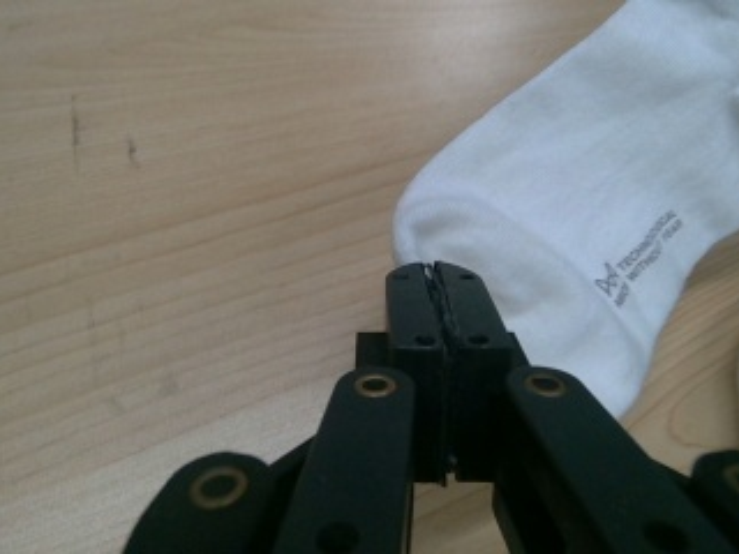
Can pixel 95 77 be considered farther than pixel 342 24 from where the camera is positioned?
No

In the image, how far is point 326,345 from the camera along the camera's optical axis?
6.56 inches

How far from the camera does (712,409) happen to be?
0.531ft

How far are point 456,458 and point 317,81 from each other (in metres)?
0.189

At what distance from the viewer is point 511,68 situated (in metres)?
0.236

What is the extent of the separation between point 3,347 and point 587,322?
0.176 meters

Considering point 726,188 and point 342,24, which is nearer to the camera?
point 726,188

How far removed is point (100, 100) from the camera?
0.214 meters

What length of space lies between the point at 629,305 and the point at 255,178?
140 millimetres

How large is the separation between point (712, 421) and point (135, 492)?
18.0cm

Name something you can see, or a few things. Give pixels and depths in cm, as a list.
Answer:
- sock (606,195): 14.6 cm

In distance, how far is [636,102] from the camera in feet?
0.467

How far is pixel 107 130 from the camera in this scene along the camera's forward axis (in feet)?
0.677

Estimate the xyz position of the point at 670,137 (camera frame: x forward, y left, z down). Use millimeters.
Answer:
(146, -89, -41)

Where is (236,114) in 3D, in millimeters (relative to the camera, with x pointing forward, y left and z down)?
(214, 56, -69)

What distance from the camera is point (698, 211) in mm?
154

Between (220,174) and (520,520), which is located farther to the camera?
(220,174)

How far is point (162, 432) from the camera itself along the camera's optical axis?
0.496ft
